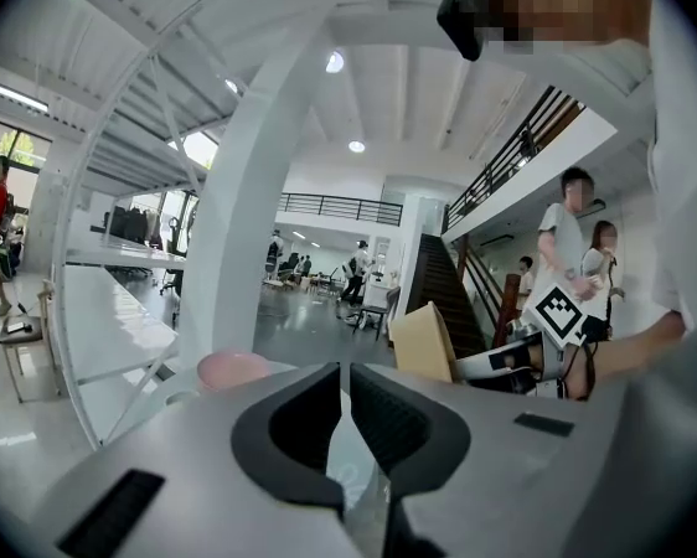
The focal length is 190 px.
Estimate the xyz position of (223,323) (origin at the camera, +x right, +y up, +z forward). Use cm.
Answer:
(-45.6, -16.5, 60.7)

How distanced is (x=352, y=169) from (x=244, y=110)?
6.254 m

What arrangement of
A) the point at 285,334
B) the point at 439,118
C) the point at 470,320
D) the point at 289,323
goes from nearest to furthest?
the point at 285,334 < the point at 289,323 < the point at 470,320 < the point at 439,118

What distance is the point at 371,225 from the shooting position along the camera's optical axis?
5.854m

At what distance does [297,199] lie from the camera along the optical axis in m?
6.333

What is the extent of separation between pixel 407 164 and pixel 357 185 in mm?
1866

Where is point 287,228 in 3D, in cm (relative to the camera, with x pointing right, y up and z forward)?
(-212.9, 174.0, 618.8)

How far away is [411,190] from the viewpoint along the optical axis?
573.5 centimetres

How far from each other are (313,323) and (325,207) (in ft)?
15.081

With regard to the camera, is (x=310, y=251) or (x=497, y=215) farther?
(x=310, y=251)

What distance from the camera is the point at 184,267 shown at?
23.47 inches

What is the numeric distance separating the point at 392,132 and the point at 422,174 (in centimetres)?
180.6

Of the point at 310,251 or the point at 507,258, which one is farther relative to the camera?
the point at 310,251

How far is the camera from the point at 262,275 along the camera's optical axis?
2.579 ft

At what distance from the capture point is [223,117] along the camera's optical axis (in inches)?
28.75

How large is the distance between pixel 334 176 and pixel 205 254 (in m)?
6.526

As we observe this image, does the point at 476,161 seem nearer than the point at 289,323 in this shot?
No

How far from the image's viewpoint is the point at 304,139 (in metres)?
6.070

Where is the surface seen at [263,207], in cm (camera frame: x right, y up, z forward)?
(-34.2, 28.6, 68.6)

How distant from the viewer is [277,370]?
0.640 m

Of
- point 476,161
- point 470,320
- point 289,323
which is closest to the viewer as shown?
point 289,323

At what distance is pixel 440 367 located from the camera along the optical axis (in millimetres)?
147

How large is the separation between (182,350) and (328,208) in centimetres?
619.0
